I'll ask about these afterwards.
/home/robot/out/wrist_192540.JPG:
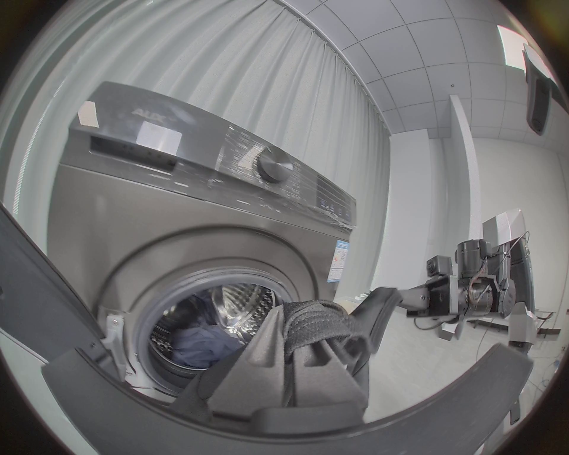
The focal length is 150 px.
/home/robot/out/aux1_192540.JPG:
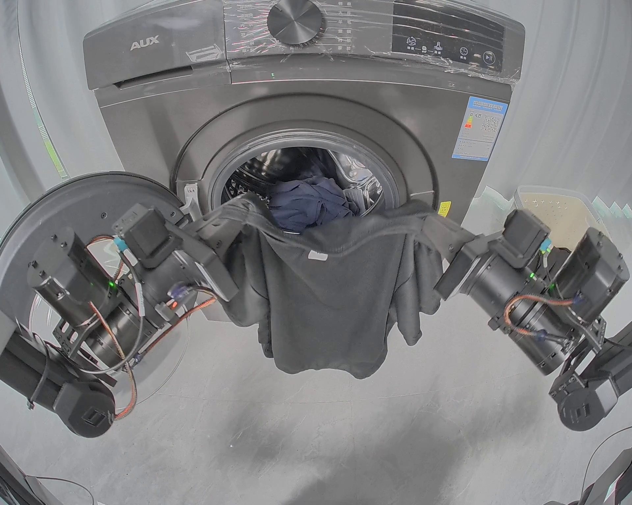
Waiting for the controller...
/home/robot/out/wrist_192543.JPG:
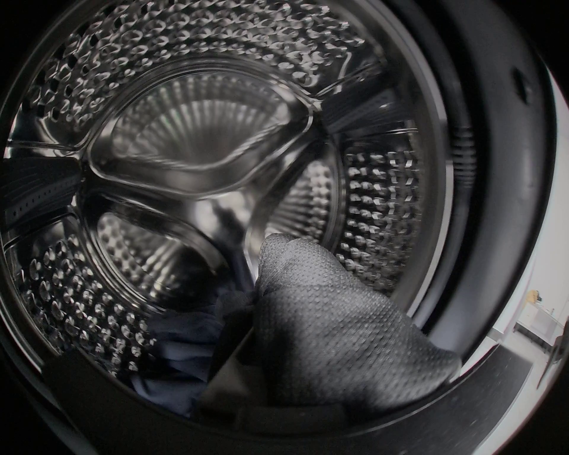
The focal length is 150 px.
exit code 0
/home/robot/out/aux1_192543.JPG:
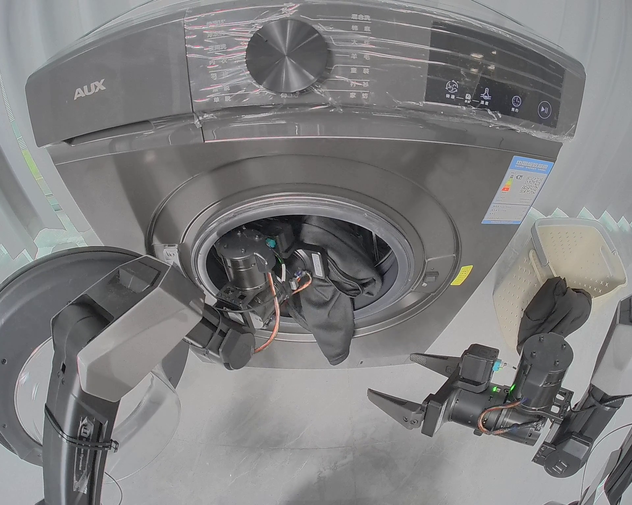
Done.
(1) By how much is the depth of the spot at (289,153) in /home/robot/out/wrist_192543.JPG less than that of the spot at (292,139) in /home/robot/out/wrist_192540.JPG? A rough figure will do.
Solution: 67 cm.
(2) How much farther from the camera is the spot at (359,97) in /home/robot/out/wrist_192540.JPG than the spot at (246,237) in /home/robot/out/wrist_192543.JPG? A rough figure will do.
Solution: 129 cm.
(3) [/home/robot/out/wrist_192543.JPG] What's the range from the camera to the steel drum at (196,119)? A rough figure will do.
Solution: Approximately 18 cm.
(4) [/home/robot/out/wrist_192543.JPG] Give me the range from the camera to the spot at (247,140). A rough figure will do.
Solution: Approximately 22 cm.
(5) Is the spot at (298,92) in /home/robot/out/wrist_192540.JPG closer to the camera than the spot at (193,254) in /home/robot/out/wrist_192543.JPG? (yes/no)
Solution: No.
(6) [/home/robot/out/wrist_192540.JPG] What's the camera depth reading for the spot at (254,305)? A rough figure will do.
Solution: Approximately 60 cm.
